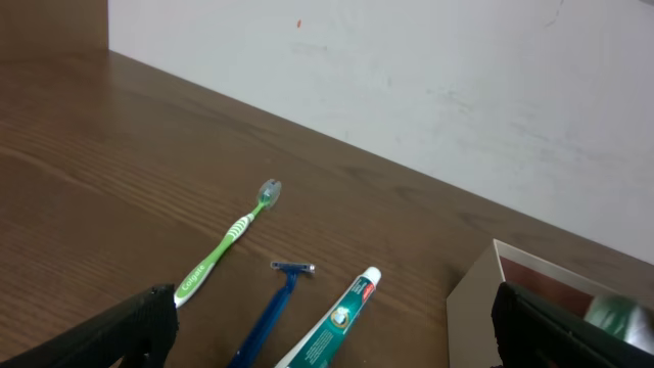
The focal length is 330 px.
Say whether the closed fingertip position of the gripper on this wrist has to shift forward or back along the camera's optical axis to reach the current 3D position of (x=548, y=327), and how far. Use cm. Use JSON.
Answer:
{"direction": "back", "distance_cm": 2.6}

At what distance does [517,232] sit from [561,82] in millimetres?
243

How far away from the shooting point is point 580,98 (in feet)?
1.653

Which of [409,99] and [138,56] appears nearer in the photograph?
[409,99]

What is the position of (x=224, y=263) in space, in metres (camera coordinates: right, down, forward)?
(-0.098, 0.073, 0.309)

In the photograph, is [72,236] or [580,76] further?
[580,76]

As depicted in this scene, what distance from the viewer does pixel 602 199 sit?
56.7 cm

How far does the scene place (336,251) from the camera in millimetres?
371

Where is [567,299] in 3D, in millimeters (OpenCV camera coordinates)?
(222, 106, 306)

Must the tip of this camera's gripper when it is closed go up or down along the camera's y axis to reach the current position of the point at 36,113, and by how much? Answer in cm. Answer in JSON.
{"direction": "up", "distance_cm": 12.1}

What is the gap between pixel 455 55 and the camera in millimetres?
515

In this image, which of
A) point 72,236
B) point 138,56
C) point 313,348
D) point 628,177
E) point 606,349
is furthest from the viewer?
point 138,56

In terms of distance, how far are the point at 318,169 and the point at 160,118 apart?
0.811ft

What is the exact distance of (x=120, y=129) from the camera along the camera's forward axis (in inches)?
17.15

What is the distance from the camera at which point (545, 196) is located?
0.588 meters

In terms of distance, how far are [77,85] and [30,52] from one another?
0.359 ft

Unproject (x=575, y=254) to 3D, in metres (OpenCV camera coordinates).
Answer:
(0.409, 0.115, 0.545)

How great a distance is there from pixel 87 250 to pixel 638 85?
71.3 centimetres

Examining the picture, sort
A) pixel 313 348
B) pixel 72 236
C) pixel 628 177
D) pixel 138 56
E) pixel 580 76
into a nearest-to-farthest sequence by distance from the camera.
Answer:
pixel 313 348 → pixel 72 236 → pixel 580 76 → pixel 628 177 → pixel 138 56

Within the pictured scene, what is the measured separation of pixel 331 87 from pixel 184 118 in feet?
0.815

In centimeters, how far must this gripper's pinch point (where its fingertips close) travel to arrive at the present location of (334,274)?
25.3

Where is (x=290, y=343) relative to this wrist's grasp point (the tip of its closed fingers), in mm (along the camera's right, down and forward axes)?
(-30, 93, 168)

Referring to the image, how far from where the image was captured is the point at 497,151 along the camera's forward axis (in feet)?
1.868

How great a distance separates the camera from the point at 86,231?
0.289 m

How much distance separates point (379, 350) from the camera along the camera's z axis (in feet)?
0.930

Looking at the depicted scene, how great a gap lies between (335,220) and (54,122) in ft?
1.206
